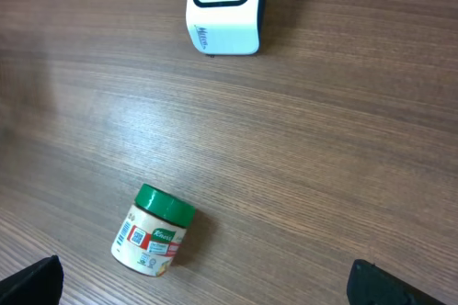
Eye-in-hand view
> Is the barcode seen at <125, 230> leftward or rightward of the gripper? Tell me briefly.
Pretty sure it's left.
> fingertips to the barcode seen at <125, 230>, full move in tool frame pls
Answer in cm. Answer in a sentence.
You'd move 8 centimetres to the left, 12 centimetres down and 18 centimetres forward.
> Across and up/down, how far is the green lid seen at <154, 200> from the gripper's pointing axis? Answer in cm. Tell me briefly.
It's 5 centimetres to the left and 9 centimetres down.
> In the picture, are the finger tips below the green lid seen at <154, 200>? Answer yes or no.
Yes.
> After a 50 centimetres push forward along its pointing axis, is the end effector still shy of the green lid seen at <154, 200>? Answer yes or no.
no
